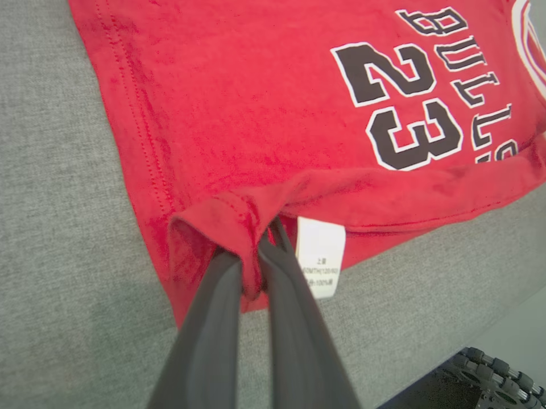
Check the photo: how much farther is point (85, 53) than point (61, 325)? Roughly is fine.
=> Around 21 millimeters deeper.
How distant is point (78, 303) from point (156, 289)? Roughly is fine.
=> The distance is about 31 millimeters.
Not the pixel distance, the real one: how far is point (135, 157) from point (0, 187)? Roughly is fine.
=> Best guess: 56 millimeters.
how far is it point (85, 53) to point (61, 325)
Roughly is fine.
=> Roughly 128 millimeters.
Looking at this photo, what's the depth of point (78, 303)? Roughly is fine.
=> 109 millimeters, roughly.
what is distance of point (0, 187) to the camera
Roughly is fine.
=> It's 103 millimeters away.
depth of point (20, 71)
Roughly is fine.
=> 113 millimeters from the camera.
